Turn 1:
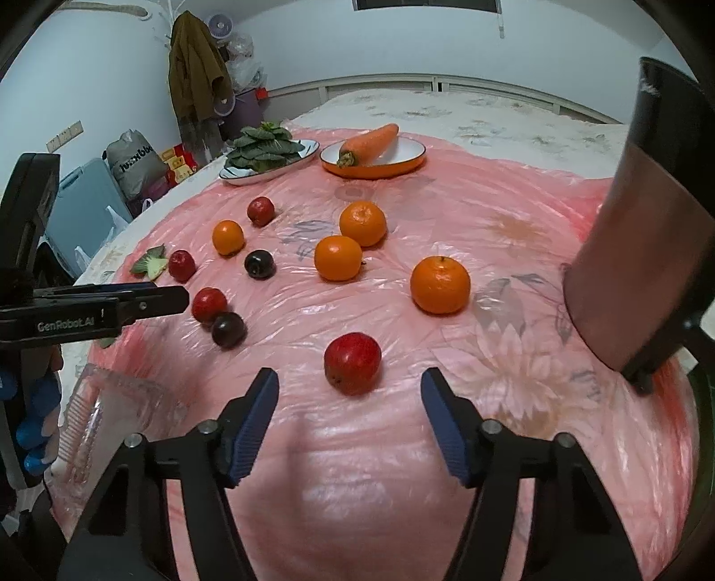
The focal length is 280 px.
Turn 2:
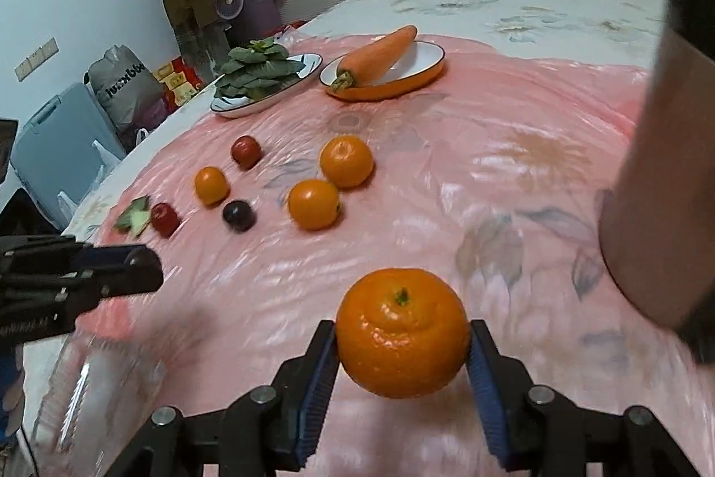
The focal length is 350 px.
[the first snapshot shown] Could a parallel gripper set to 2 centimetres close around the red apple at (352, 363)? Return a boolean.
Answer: false
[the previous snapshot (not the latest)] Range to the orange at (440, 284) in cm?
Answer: The orange at (440, 284) sits about 18.0 centimetres away.
